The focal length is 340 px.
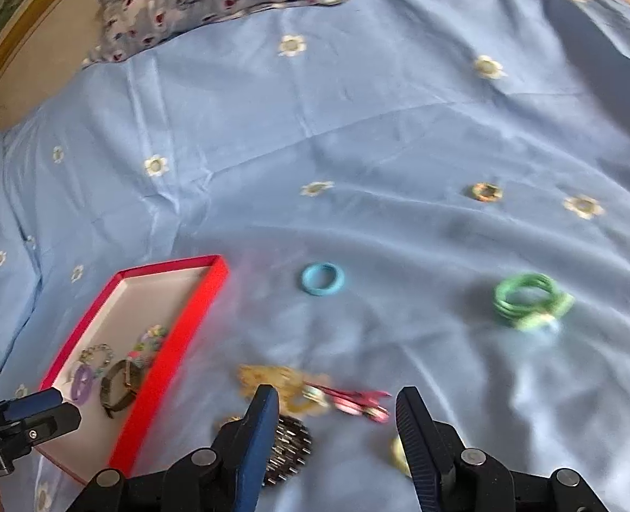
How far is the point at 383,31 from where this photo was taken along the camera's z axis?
455 millimetres

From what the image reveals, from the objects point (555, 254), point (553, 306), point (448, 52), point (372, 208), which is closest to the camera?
point (553, 306)

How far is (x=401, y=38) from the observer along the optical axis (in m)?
0.447

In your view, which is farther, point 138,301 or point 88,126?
point 88,126

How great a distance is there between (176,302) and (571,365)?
390 millimetres

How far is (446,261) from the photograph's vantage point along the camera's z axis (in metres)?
0.252

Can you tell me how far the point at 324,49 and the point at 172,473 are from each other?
58.9 centimetres

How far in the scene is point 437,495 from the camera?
59 millimetres

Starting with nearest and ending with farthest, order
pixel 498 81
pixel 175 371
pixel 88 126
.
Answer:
1. pixel 175 371
2. pixel 498 81
3. pixel 88 126

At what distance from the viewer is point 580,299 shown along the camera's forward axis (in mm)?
181

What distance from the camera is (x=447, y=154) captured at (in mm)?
402

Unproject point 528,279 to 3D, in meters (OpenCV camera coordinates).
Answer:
(0.141, 0.011, 0.189)

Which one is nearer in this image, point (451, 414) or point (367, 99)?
point (451, 414)

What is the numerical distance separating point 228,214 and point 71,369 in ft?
1.045

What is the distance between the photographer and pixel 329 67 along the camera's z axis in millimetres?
492

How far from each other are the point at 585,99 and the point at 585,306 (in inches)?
15.49

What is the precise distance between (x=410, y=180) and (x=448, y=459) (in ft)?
1.185

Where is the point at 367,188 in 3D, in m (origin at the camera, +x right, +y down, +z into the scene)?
(0.064, -0.084, 0.405)

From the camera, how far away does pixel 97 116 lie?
0.543m

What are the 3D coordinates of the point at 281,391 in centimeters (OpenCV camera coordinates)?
(-2.3, 9.0, 21.0)

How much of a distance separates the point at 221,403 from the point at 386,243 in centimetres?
19.5

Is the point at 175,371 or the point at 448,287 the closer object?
the point at 448,287

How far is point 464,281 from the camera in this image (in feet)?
0.759
